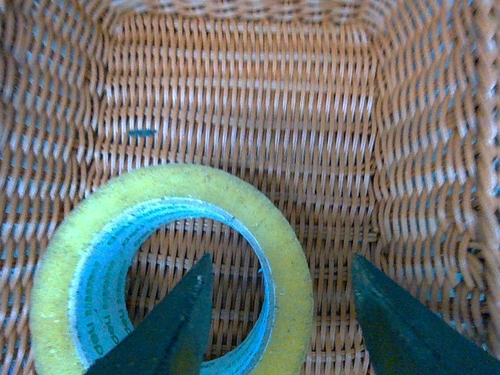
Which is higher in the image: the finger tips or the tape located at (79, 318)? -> In the image, the finger tips appear higher than the tape located at (79, 318).
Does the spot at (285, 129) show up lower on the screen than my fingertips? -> No.
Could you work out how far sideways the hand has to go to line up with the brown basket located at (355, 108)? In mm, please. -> 55 mm to the right, more or less.
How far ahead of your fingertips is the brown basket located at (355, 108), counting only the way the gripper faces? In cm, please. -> The brown basket located at (355, 108) is 11.1 cm ahead.
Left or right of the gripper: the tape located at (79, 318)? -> It's left for the tape located at (79, 318).
